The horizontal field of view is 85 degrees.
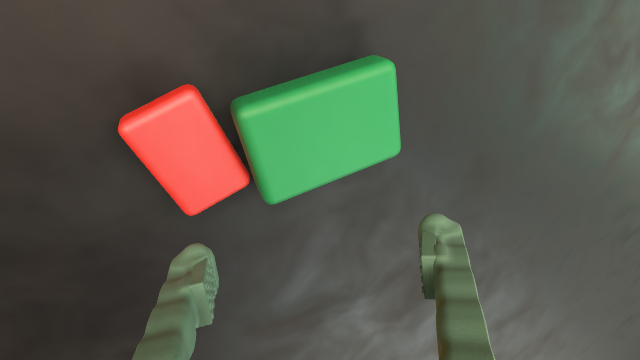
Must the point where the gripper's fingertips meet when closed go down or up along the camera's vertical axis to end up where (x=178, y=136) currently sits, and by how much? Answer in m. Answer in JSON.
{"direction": "up", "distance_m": 0.055}

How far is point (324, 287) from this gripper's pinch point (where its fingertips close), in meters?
0.12

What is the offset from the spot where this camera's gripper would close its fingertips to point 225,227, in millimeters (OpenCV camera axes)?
(-57, -5, 47)

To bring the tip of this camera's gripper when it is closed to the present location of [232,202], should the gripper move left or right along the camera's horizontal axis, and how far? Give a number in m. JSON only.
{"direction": "left", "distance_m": 0.051}

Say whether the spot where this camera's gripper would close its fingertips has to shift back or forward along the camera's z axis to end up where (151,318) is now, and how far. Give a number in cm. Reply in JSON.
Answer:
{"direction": "back", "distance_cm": 5.7}

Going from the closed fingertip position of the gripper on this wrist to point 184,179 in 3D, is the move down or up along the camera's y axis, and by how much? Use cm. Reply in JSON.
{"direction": "up", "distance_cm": 3.5}

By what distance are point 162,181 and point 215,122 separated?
0.04m

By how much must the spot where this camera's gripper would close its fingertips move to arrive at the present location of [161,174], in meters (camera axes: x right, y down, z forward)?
(-0.075, -0.038, -0.002)

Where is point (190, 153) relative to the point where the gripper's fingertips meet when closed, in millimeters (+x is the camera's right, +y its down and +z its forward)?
(-61, -48, -1)

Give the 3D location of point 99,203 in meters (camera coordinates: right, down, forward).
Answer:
(-0.114, 0.012, 0.181)

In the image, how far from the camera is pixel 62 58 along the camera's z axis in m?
0.15

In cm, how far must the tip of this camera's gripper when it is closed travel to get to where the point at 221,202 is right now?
7.2

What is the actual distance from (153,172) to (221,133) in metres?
0.04

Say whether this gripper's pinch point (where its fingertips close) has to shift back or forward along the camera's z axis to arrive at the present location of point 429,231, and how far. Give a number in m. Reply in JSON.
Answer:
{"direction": "back", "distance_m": 0.021}

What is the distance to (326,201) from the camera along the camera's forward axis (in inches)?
9.40

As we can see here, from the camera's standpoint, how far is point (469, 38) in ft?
0.73

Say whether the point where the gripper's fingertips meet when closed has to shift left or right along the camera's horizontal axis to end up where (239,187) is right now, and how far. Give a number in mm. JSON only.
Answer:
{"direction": "left", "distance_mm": 42}

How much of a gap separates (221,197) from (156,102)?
57 mm

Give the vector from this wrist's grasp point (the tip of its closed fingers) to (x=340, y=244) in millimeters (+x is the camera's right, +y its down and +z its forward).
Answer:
(17, 14, 93)

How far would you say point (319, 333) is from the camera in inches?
11.92
